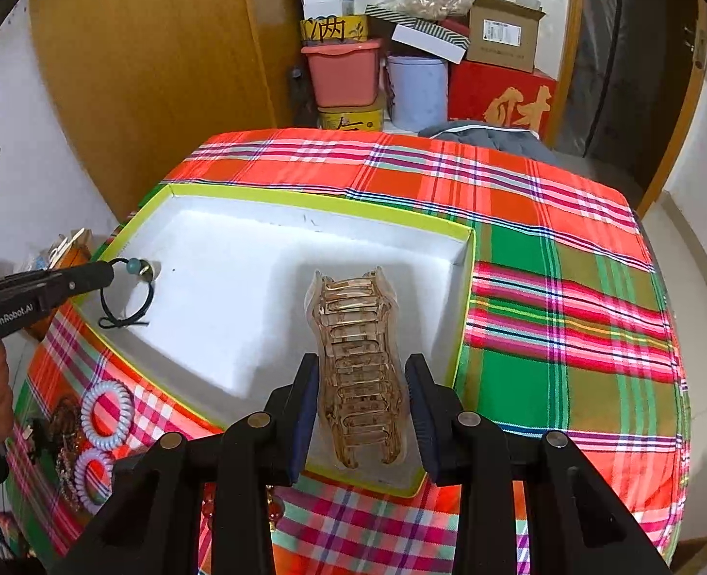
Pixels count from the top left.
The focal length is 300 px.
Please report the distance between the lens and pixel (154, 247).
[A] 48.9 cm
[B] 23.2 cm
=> B
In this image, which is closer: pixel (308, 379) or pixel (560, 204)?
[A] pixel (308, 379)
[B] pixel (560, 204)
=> A
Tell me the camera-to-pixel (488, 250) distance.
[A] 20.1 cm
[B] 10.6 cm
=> A
